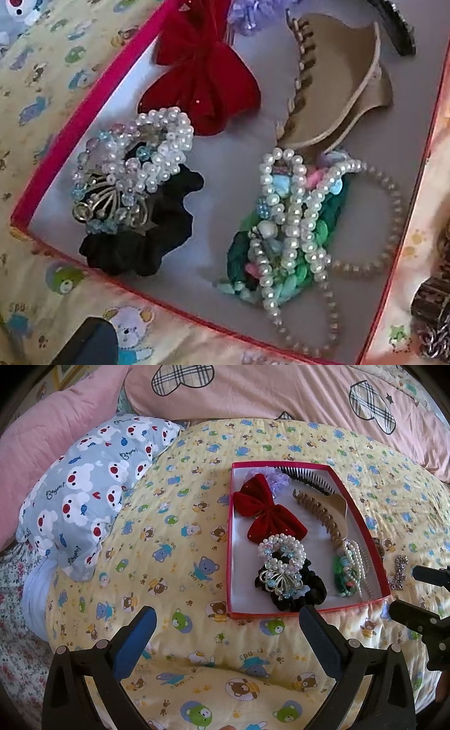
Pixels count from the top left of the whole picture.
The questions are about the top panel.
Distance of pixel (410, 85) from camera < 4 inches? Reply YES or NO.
NO
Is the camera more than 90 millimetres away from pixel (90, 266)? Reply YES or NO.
YES
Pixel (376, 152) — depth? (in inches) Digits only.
8.1
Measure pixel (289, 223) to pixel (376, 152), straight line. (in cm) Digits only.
6.6
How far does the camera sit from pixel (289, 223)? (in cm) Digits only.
17.7
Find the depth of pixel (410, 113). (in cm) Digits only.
21.1
